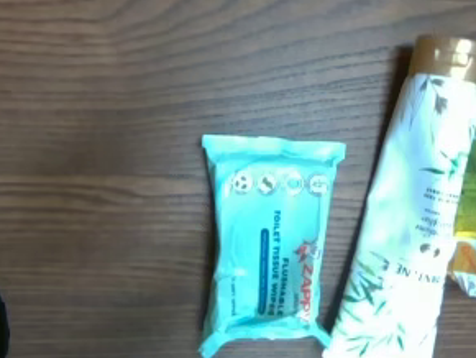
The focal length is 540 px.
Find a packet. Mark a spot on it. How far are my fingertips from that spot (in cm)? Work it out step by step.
Where the fingertips would meet: at (272, 315), depth ≈ 9.5 cm
Packet: at (271, 174), depth ≈ 31.8 cm
Ahead = object depth − fingertip depth = 31.8 − 9.5 = 22.3 cm
Right of the fingertips ≈ -0.3 cm
Down from the fingertips ≈ -0.5 cm
Straight-line distance = √(ahead² + right² + down²) = √(22.3² + (-0.3)² + (-0.5)²) = 22.3 cm
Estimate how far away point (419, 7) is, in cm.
36.7
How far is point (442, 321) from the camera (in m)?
0.351
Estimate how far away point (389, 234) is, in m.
0.322
